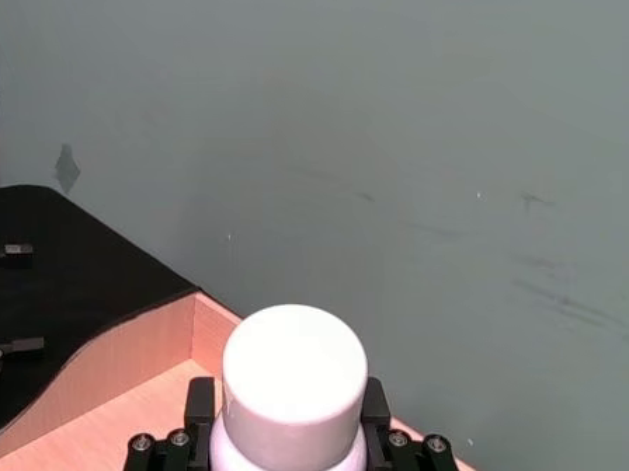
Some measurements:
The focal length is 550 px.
Can you tell if the spot at pixel (x=358, y=178) is closer to the camera than the spot at pixel (x=41, y=390)?
no
Please tell me the depth of the cap @ (x=291, y=380) as seen from the camera.
127 mm
how far the spot at pixel (x=539, y=201) from the cap @ (x=291, y=380)
296 mm
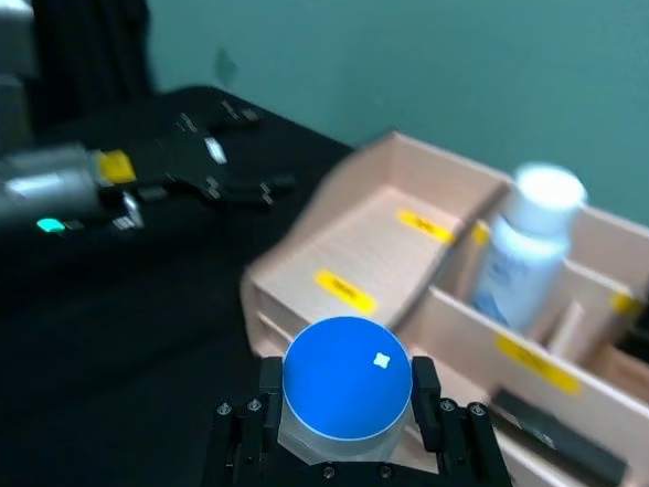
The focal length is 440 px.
Can you tell if the tiered storage box @ (x=364, y=236) is closer to the camera than the spot at pixel (x=35, y=30)?
yes
Please tell me the depth of the spot at pixel (x=125, y=392) as seen from the camera.
341 mm
how far the tiered storage box @ (x=364, y=236) from the spot at pixel (x=385, y=109)
286 mm
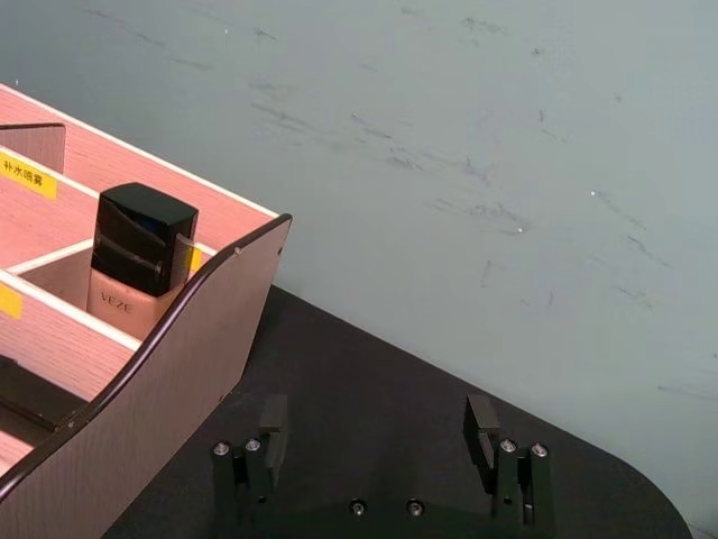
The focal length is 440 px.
Can you tell if the spot at pixel (x=486, y=121) is closer to the camera than the box @ (x=135, y=416)?
no
Please tell me the depth of the spot at pixel (x=104, y=448) as seen from the camera.
172 mm
how far the spot at pixel (x=486, y=121) from the box @ (x=135, y=416)
324 mm
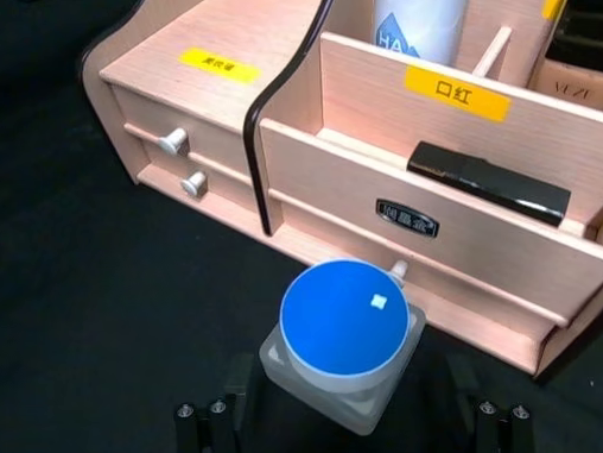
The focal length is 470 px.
Can you tell if the blue-lidded jar @ (x=342, y=335) is closer to the camera than the spot at pixel (x=91, y=190)?
yes
Please tell me the depth of the spot at pixel (x=373, y=340) as seen from the camera.
185 mm
how far the spot at pixel (x=500, y=284) from the blue-lidded jar @ (x=342, y=335)
76 mm
